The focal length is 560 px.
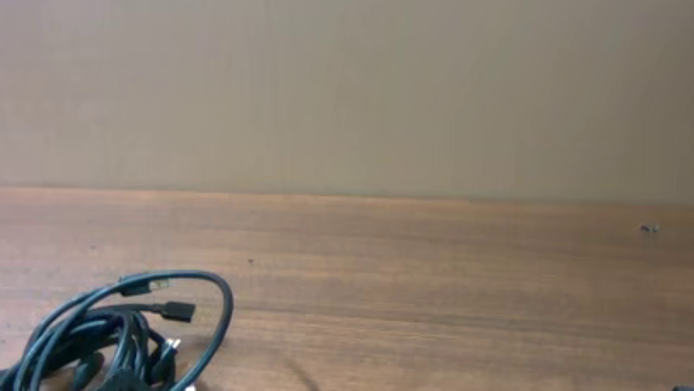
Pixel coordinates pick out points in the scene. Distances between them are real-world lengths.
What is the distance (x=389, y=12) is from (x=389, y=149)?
0.477ft

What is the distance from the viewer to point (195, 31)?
2.024 feet

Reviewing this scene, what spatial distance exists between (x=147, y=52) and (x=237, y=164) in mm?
155

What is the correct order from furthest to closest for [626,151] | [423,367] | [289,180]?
[289,180] > [626,151] > [423,367]

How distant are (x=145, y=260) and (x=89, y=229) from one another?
0.11 meters

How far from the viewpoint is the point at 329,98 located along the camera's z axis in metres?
0.61

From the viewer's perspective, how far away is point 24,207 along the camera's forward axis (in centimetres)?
67.8

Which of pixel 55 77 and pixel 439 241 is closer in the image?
pixel 439 241

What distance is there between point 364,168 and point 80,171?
0.36m

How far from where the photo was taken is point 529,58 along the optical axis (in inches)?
21.63

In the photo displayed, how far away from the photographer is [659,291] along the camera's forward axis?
42.9 centimetres

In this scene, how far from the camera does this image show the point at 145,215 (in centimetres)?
63.5

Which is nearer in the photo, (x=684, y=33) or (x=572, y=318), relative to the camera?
(x=572, y=318)

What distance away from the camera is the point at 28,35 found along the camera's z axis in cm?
66.1

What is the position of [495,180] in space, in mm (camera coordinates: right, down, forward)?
(167, -17, 608)

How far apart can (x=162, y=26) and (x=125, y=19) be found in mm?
43

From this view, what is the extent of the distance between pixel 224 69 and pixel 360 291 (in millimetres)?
307

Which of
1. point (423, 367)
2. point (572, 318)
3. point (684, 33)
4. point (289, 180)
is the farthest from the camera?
point (289, 180)

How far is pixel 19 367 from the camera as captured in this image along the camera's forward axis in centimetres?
36.1

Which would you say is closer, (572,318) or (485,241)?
(572,318)

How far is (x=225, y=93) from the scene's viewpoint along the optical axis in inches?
25.09

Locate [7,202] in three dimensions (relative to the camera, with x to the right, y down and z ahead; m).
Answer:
(-0.397, 0.009, 0.697)

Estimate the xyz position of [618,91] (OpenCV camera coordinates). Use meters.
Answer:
(0.278, -0.107, 0.541)
